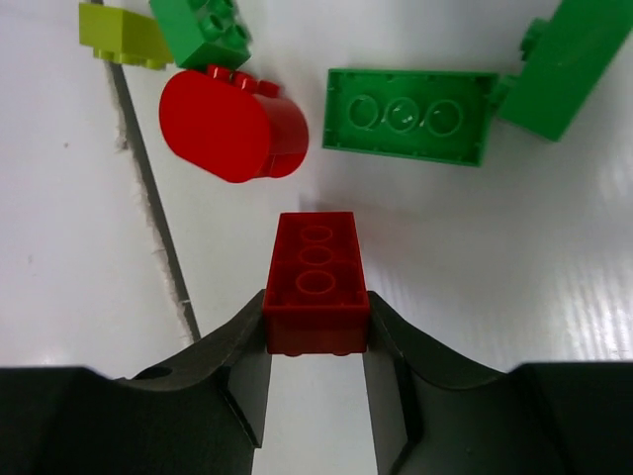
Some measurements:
### To bring the green brick at pixel x=429, y=116 toward the yellow-green brick at pixel x=122, y=37, should the gripper drag it leftward in the image?
A. yes
B. no
A.

### To drag a selection box from the center of the green brick at pixel x=429, y=116 to the center of the yellow-green brick at pixel x=122, y=37 in top-origin pixel coordinates, would the y displacement be negative or positive?
A. negative
B. positive
A.

### Suppose the right side of the image were blacked out. Would the green brick at pixel x=429, y=116 be hidden?
A. no
B. yes
B.

